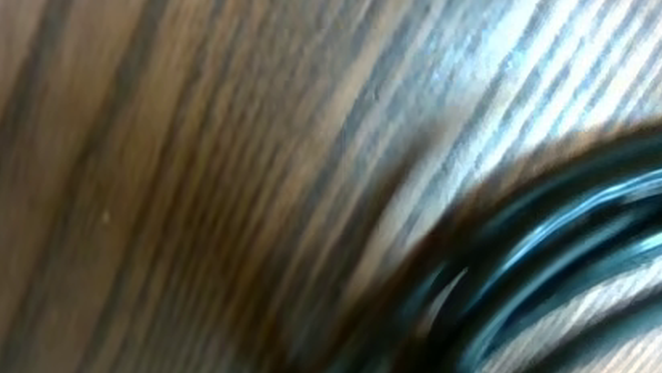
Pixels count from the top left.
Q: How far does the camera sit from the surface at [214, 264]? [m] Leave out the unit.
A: 0.083
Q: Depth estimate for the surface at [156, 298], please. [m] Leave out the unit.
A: 0.084
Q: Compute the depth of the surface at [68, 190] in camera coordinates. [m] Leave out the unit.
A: 0.076
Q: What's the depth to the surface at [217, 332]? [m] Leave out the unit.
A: 0.088
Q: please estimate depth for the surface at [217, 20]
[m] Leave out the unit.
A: 0.068
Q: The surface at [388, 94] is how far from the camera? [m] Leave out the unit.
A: 0.074
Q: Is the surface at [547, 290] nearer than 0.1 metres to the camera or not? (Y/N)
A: Y
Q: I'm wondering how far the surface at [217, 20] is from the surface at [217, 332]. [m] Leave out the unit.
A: 0.050
